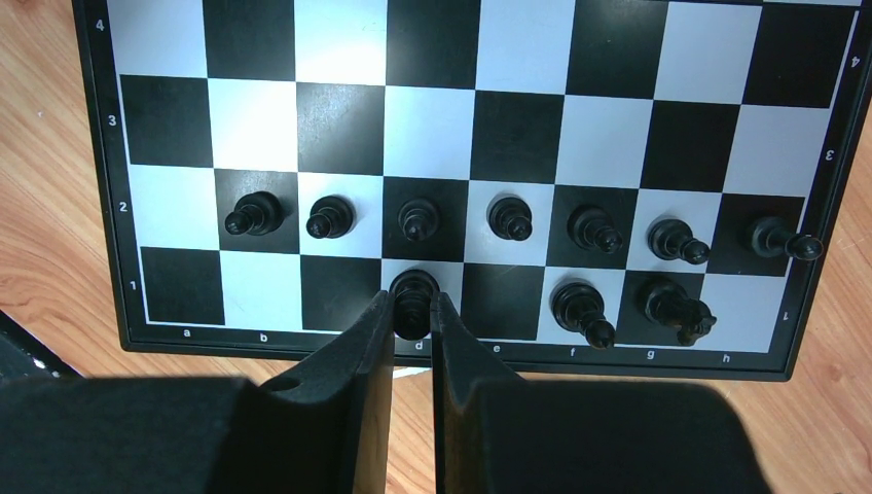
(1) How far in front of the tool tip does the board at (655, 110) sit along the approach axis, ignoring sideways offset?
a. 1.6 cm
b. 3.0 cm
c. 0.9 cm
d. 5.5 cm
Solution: d.
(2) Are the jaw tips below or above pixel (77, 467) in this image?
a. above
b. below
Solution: a.
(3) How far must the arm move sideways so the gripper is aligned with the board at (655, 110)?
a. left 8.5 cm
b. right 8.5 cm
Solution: b.
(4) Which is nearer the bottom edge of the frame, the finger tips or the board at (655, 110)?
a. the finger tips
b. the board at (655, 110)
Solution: a.
